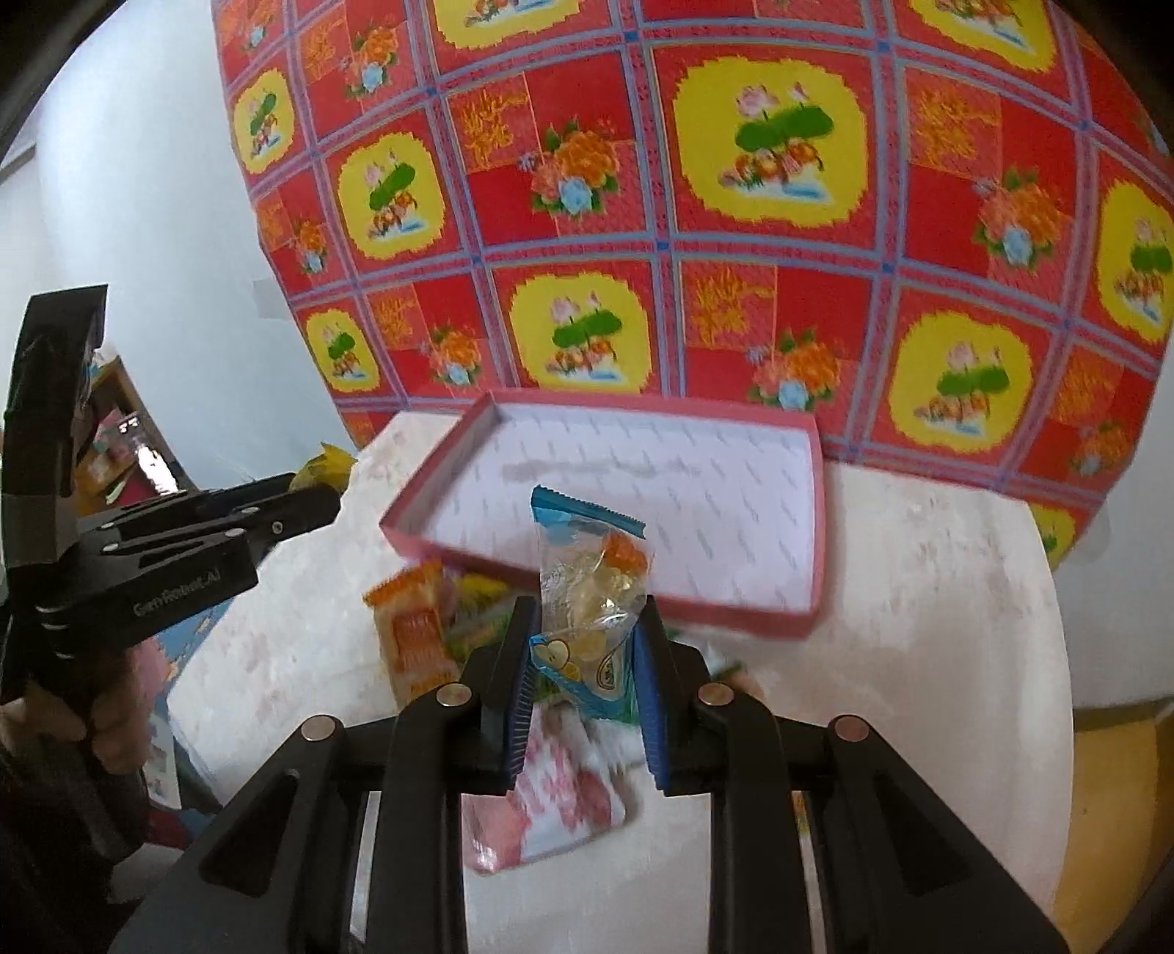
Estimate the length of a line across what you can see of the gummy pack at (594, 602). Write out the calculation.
Actual size ≈ 2.6 cm
Edges: (541, 602), (644, 602)
Size in the image = 644 - 541 = 103 px
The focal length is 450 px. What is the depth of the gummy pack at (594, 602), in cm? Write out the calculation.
Depth = focal length × actual size / size in the image = 450 × 2.6 / 103 = 11.4 cm
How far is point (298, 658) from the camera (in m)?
0.246
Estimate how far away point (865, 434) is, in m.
0.296
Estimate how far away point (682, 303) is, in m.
0.288
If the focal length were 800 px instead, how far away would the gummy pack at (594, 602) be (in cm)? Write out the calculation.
Depth = focal length × actual size / size in the image = 800 × 2.6 / 103 = 20.2 cm
